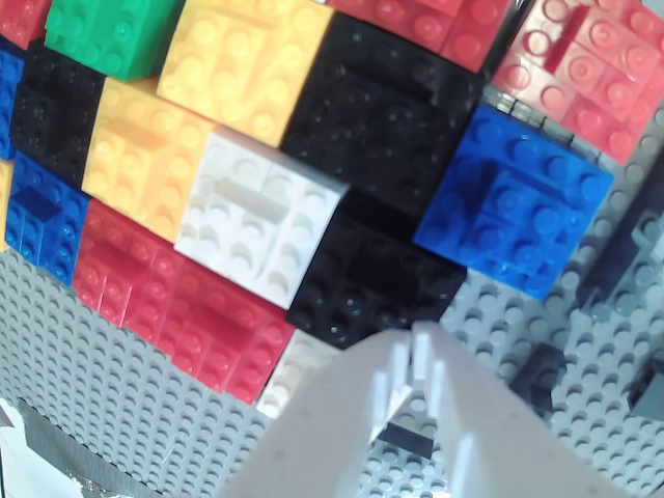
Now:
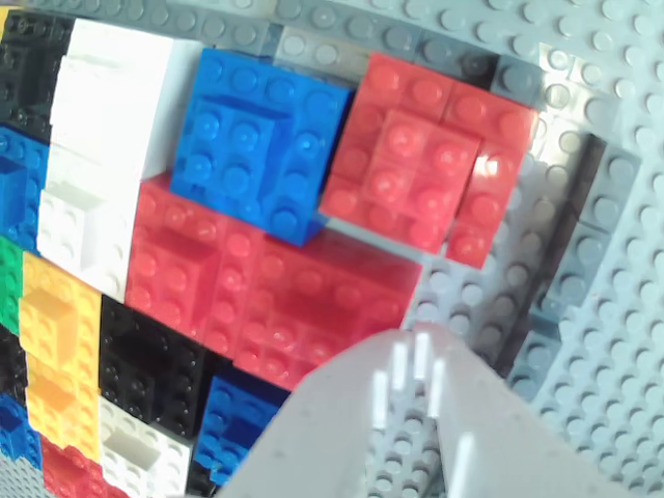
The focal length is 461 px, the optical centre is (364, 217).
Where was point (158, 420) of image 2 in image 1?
[305, 152]
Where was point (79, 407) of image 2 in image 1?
[173, 155]
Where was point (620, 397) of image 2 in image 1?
out of view
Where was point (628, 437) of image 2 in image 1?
out of view
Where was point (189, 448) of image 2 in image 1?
[342, 191]
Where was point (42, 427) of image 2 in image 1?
[108, 190]
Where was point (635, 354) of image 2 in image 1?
out of view
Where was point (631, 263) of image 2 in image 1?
out of view
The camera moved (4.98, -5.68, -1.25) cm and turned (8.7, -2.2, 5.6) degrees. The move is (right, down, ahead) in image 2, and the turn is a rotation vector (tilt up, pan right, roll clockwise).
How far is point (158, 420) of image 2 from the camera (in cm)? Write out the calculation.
In image 1: (305, 152)
Lens distortion: too large to triangulate
Estimated depth ≈ 11.5 cm
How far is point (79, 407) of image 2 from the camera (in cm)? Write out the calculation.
In image 1: (173, 155)
Lens distortion: too large to triangulate
Estimated depth ≈ 12.2 cm
